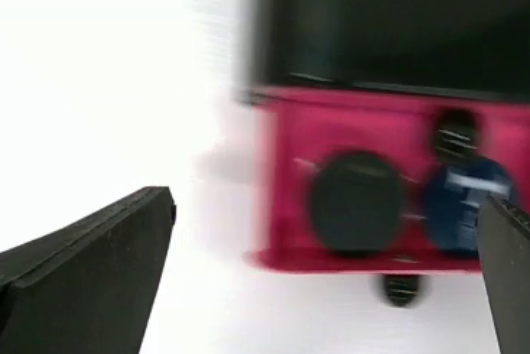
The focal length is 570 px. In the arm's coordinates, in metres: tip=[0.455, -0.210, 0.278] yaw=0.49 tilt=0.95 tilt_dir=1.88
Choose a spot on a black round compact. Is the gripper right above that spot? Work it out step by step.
Black round compact: at (358, 200)
Going straight down, the gripper lands at: (262, 185)
Error right in the picture ≈ 0.054 m
Error up in the picture ≈ -0.009 m
Picture right, in the arm's axes = (cos(yaw), sin(yaw)) = (cos(0.49), sin(0.49)) = (0.882, 0.471)
Picture up, in the arm's axes = (-sin(yaw), cos(yaw)) = (-0.471, 0.882)
Move = error right × picture right + error up × picture up = 0.054 × (0.882, 0.471) + (-0.009) × (-0.471, 0.882) = (0.052, 0.017) m
New position = tip + move = (0.455, -0.210) + (0.052, 0.017) = (0.507, -0.193) m
Length of the move = √(0.052² + 0.017²) = 0.055 m
Lined up (within 0.02 m)? 0.055 ≥ 0.02, so no
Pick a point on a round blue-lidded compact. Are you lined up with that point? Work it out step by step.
Round blue-lidded compact: at (454, 194)
Going straight down, the gripper lands at: (262, 185)
Error right in the picture ≈ 0.113 m
Error up in the picture ≈ -0.006 m
Picture right, in the arm's axes = (cos(yaw), sin(yaw)) = (cos(0.49), sin(0.49)) = (0.882, 0.471)
Picture up, in the arm's axes = (-sin(yaw), cos(yaw)) = (-0.471, 0.882)
Move = error right × picture right + error up × picture up = 0.113 × (0.882, 0.471) + (-0.006) × (-0.471, 0.882) = (0.102, 0.048) m
New position = tip + move = (0.455, -0.210) + (0.102, 0.048) = (0.557, -0.162) m
Length of the move = √(0.102² + 0.048²) = 0.113 m
Lined up (within 0.02 m)? 0.113 ≥ 0.02, so no
